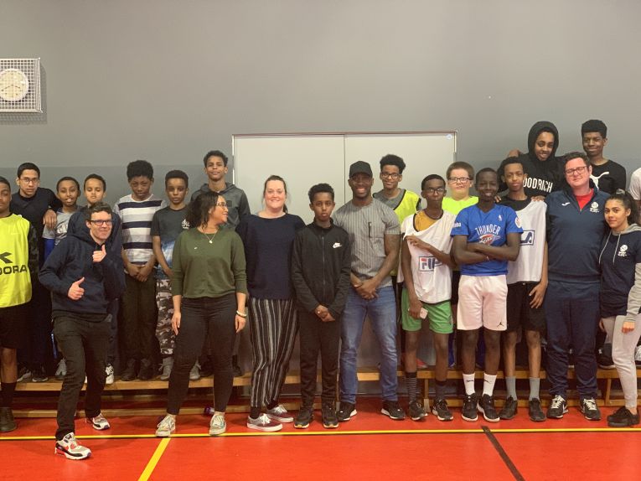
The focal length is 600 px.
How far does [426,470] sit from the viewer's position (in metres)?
3.85

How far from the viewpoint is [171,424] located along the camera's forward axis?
4477 mm

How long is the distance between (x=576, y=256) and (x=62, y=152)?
4.71 m

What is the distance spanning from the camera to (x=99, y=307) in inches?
165

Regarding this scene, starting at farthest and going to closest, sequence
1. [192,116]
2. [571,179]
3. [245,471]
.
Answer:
[192,116] → [571,179] → [245,471]

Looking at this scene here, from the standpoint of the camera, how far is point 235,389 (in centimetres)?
539

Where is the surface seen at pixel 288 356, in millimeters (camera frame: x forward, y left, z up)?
(4645, 246, -896)

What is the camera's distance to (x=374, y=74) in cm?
574

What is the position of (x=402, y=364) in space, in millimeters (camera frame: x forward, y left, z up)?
(5109, -697, -1056)

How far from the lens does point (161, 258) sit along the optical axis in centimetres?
481

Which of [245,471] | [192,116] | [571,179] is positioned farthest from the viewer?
[192,116]

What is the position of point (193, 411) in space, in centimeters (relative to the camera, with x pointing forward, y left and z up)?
(496, 105, -141)

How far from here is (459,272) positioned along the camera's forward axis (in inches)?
200

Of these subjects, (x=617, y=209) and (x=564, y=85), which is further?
(x=564, y=85)

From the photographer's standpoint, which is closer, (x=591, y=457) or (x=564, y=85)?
(x=591, y=457)

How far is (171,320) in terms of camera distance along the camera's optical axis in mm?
4930

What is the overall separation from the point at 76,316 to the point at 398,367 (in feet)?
8.50

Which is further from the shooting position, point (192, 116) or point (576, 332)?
point (192, 116)

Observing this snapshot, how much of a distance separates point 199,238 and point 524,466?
106 inches

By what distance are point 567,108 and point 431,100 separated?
1307 millimetres

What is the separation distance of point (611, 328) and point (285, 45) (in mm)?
3783

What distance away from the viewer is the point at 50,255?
4152 mm

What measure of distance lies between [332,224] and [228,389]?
1.46 metres
